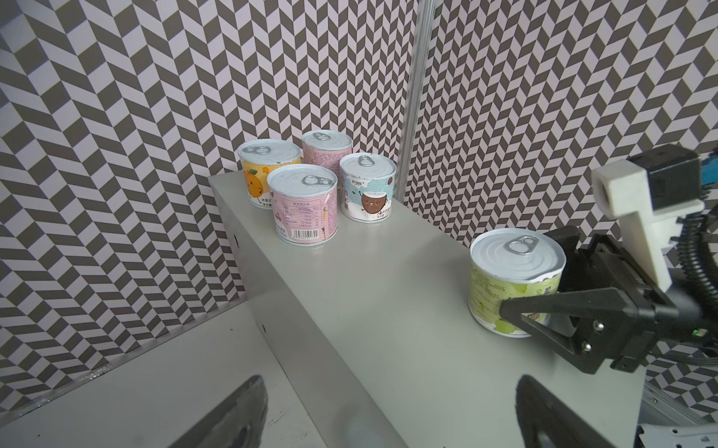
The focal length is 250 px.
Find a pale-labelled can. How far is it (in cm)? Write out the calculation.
Pixel: (367, 170)
Endpoints: (368, 153), (368, 221)
Size in the image = 221 - 153 = 68 px
Real size ~ 9.3 cm
Distance = focal length * real size / size in the image = 250 * 9.3 / 68 = 34.2 cm
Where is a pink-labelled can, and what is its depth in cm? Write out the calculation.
Pixel: (303, 185)
Endpoints: (302, 164), (302, 245)
Size in the image = 245 - 164 = 81 px
Real size ~ 9.4 cm
Distance = focal length * real size / size in the image = 250 * 9.4 / 81 = 29.0 cm
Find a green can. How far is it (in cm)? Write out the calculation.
Pixel: (517, 258)
Endpoints: (493, 331), (526, 229)
Size in the image = sqrt((526 - 493)**2 + (331 - 229)**2) = 107 px
Real size ~ 9.8 cm
Distance = focal length * real size / size in the image = 250 * 9.8 / 107 = 22.9 cm
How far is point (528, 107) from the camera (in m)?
0.588
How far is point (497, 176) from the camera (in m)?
0.700
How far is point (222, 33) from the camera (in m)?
0.397
